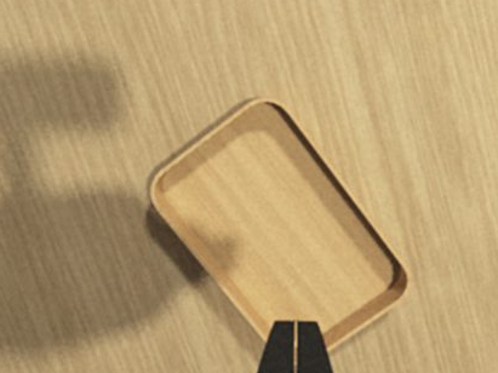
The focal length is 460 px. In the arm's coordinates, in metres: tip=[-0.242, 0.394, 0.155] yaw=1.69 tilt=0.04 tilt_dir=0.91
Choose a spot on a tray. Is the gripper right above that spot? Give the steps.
Tray: at (280, 225)
Spot straight below the gripper: (291, 219)
Offset right in the picture: about -0.007 m
Offset up in the picture: about -0.004 m
Picture right, in the arm's axes = (cos(yaw), sin(yaw)) = (cos(1.69), sin(1.69)) = (-0.119, 0.993)
Picture up, in the arm's axes = (-sin(yaw), cos(yaw)) = (-0.993, -0.119)
Move = offset right * picture right + offset up * picture up = -0.007 * (-0.119, 0.993) + (-0.004) * (-0.993, -0.119) = (0.005, -0.006) m
Target = tip + move = (-0.242, 0.394) + (0.005, -0.006) = (-0.237, 0.388) m
Distance to move = sqrt(0.005^2 + (-0.006)^2) = 0.008 m
Lined up (within 0.02 m)? 0.008 < 0.02, so yes
